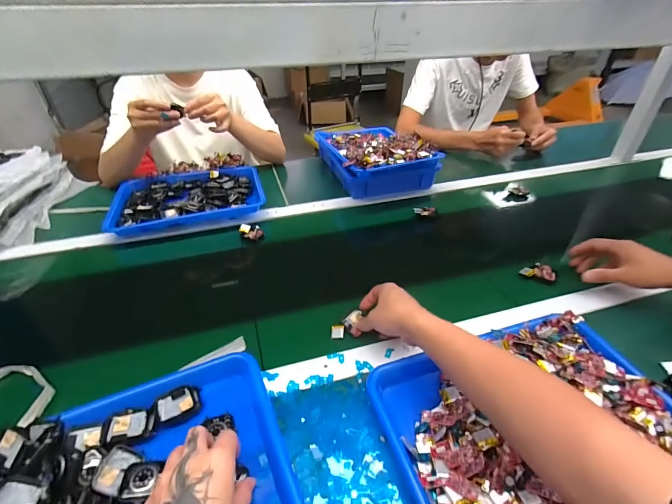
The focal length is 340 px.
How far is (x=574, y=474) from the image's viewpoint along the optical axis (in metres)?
0.238

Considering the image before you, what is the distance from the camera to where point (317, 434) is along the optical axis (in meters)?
0.394

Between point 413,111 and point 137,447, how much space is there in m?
1.079

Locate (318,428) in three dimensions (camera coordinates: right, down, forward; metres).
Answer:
(-0.020, 0.206, 0.400)

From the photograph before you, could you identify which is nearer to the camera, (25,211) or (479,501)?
(479,501)

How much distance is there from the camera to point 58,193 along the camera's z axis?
82.5 centimetres

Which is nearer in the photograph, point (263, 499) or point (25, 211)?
point (263, 499)

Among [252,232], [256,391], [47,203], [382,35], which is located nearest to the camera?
[382,35]

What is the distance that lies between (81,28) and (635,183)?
50.49 inches

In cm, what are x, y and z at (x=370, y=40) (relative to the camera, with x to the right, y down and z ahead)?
(2.7, -16.5, 26.8)

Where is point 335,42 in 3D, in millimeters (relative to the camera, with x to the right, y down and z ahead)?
(-1, -159, 260)

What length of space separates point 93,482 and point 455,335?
1.270 ft

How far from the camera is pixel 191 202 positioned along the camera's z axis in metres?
0.753

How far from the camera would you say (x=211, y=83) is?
95.2 cm

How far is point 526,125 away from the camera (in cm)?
120.7

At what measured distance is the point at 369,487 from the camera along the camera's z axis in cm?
35.1

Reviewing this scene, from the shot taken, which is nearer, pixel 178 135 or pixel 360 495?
pixel 360 495

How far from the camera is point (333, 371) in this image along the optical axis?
0.459 metres

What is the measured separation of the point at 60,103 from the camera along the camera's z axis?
7.253 ft

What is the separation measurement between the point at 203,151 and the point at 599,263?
1010mm

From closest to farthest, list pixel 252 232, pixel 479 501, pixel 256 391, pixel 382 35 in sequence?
pixel 382 35 → pixel 479 501 → pixel 256 391 → pixel 252 232

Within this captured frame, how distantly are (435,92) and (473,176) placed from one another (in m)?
0.359

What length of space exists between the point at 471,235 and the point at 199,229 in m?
0.933
